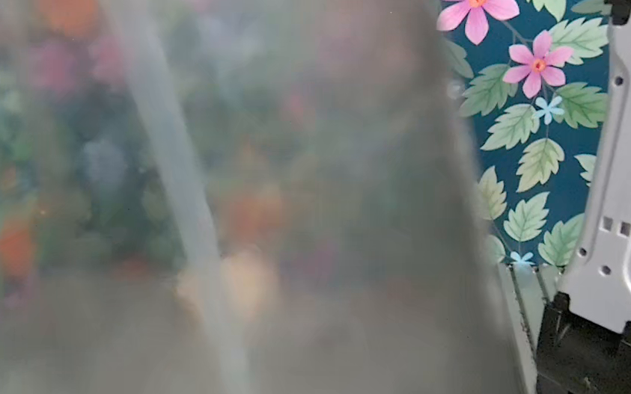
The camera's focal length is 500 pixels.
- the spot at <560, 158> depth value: 71 cm
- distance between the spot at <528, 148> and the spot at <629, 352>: 38 cm
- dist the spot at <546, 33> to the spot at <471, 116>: 12 cm
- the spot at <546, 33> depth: 66 cm
